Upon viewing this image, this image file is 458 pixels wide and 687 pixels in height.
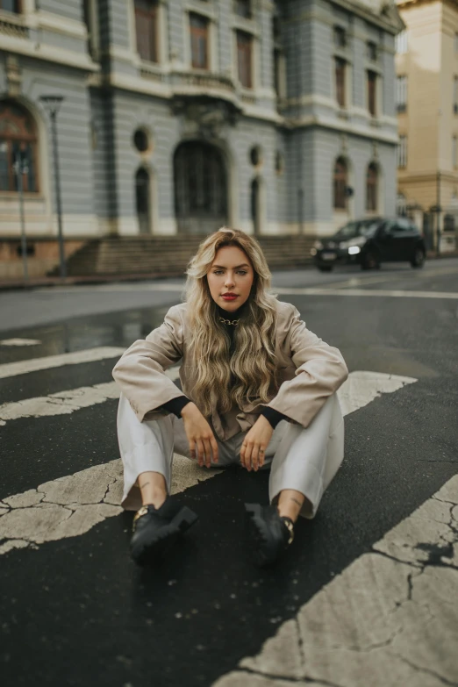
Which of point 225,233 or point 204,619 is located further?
point 225,233

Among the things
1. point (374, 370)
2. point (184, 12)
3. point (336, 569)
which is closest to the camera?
point (336, 569)

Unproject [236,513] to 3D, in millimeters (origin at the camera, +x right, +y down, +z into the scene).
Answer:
(30, 688, 2697)

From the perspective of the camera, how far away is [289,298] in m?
12.0

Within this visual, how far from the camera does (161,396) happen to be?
2652 millimetres

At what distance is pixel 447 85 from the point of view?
47.4m

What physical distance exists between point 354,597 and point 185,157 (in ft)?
87.9

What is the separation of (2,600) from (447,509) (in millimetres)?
1729

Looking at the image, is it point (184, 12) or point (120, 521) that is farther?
point (184, 12)

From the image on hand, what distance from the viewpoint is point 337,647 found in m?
1.80

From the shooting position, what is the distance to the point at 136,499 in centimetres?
262

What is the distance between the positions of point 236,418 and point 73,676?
1.43 meters

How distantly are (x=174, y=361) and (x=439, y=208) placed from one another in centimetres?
3571

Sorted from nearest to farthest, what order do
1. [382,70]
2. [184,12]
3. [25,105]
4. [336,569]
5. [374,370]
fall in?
[336,569]
[374,370]
[25,105]
[184,12]
[382,70]

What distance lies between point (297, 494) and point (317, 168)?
31.1 meters

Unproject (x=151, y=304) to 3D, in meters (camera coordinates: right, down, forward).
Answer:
(-1.35, -0.67, 11.59)

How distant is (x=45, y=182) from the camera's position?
69.4 ft

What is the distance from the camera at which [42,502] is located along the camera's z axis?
284cm

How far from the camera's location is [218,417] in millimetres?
2955

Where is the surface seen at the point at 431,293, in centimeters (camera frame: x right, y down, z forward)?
(370, -91, 1219)

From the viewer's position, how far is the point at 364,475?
3.14 meters

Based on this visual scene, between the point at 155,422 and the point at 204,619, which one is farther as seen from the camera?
the point at 155,422

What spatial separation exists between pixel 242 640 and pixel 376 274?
17347mm
